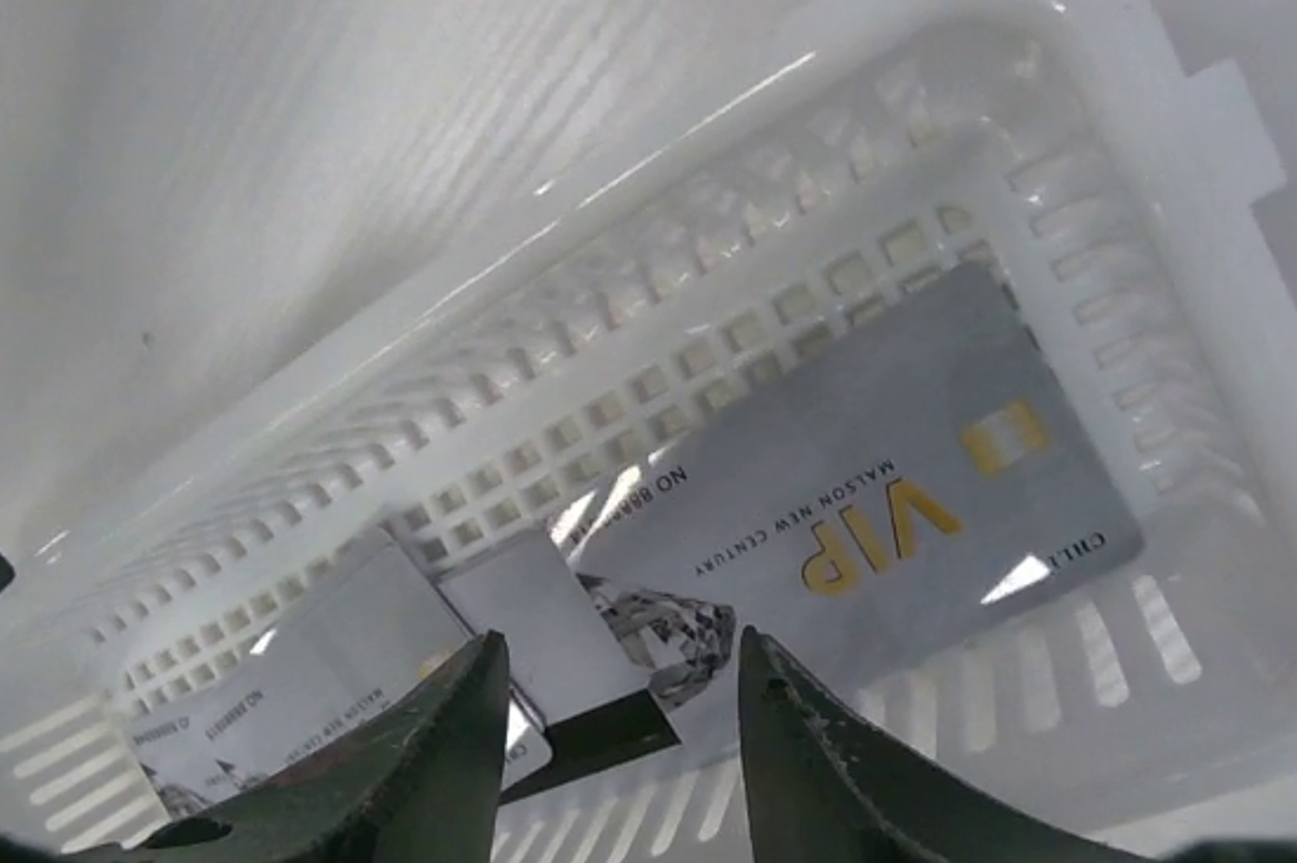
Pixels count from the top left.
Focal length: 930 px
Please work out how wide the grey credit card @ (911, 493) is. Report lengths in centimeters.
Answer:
Around 5.2 centimeters, I'd say.
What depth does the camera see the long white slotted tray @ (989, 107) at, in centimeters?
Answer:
That's 13.0 centimeters.
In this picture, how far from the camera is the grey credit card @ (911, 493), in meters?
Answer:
Approximately 0.147 meters.
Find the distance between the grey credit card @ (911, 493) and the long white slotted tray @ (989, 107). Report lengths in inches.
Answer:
Roughly 2.3 inches in a straight line.
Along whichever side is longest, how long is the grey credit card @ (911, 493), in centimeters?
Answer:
Roughly 8.4 centimeters at its longest.
